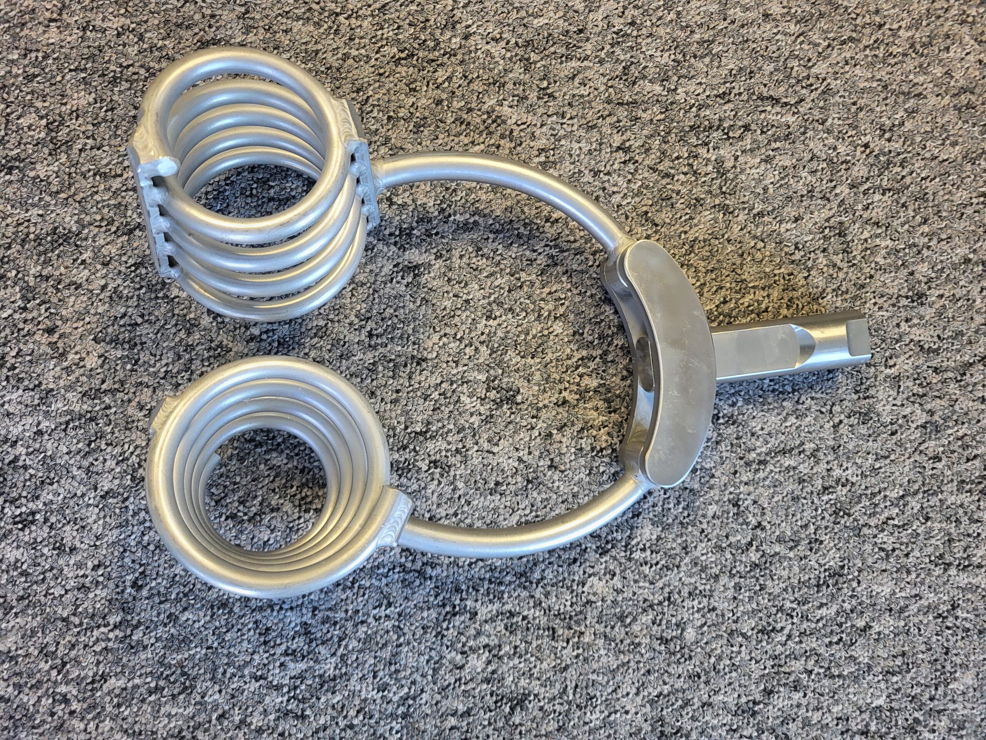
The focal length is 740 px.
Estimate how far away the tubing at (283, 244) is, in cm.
30.4
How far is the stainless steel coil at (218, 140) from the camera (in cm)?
30.4
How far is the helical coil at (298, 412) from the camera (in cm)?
38.3
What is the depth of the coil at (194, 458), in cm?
38.3
